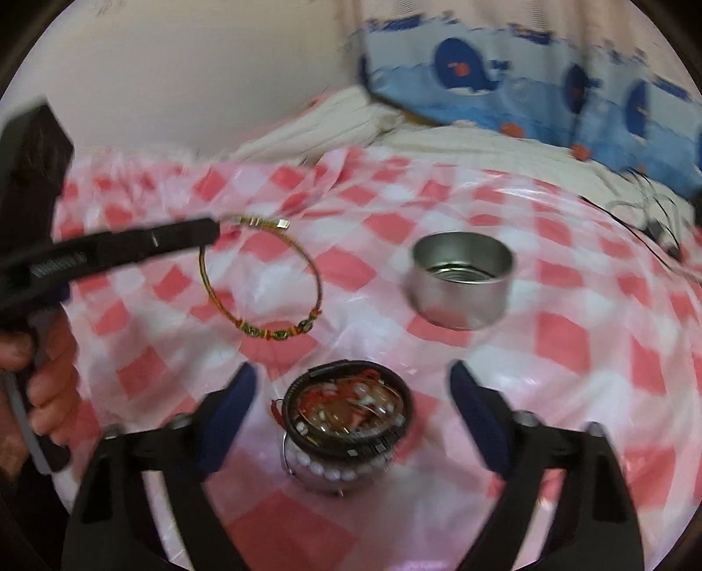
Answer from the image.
Operator: How far into the scene is the small round pot at [347, 422], counting from the camera, in cm?
Robot: Approximately 14.1cm.
Operator: Please verify whether the lens is less than 100cm from pixel [195, 92]. True or false?
Robot: true
Operator: In this photo, does pixel [371, 485] lie less than 20cm from the point the shot was taken from? True or false?
Robot: true
Operator: Need the farther of pixel [415, 374] and pixel [514, 200] from the camera.
Robot: Farther: pixel [514, 200]
Operator: Along the viewing direction, how far away is pixel [206, 446], in cm?
Robot: Approximately 6.4cm.
Operator: Estimate depth: pixel [349, 374]. I need it in cm.
Robot: Close to 16.8cm.
